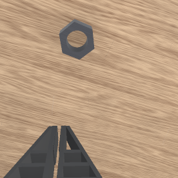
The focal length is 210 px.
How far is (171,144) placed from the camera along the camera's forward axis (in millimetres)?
355

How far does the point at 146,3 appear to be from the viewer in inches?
10.04

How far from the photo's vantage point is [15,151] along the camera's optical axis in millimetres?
346

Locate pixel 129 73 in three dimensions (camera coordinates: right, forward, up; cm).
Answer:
(5.4, 29.3, 2.1)

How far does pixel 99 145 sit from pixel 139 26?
0.634 ft

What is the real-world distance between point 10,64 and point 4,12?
64 millimetres

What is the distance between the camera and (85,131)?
334 millimetres

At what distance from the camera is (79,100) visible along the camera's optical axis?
309 mm

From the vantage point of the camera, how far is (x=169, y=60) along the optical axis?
28.8cm

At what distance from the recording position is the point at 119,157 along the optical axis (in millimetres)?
363

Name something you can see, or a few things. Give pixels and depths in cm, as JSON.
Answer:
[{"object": "nut", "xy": [80, 50], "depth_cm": 26.1}]

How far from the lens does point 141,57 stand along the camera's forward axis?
284 millimetres

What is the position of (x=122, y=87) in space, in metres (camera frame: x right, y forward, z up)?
(0.047, 0.303, 0.002)
